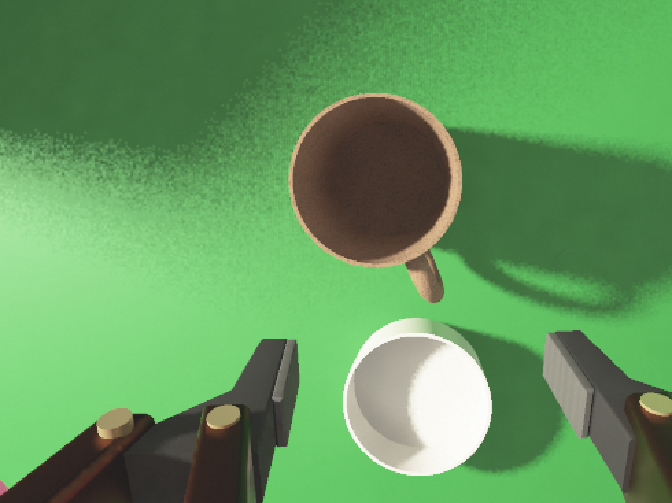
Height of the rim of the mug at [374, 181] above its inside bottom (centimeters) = 8.8
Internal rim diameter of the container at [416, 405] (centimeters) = 7.7
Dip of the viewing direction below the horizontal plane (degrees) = 77
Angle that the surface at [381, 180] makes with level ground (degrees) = 0
